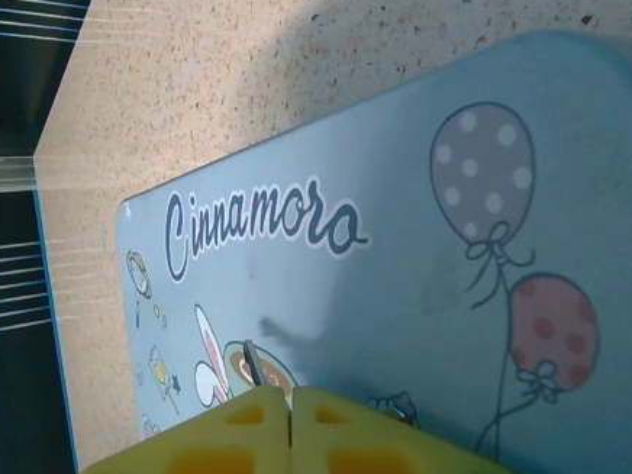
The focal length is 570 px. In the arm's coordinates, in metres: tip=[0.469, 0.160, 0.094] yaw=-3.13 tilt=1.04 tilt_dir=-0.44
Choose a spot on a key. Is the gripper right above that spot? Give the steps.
Key: pixel (254, 363)
Where the gripper would land: (331, 404)
Offset right in the picture ≈ -0.026 m
Offset up in the picture ≈ -0.001 m
Picture right, in the arm's axes = (cos(yaw), sin(yaw)) = (cos(-3.13), sin(-3.13)) = (-1.000, -0.012)
Picture up, in the arm's axes = (-sin(yaw), cos(yaw)) = (0.012, -1.000)
Move = offset right × picture right + offset up × picture up = -0.026 × (-1.000, -0.012) + (-0.001) × (0.012, -1.000) = (0.026, 0.001) m
Goal = tip + move = (0.469, 0.160) + (0.026, 0.001) = (0.495, 0.161) m
Length of the move = √(0.026² + 0.001²) = 0.026 m
Lined up (within 0.02 m)? 0.026 ≥ 0.02, so no
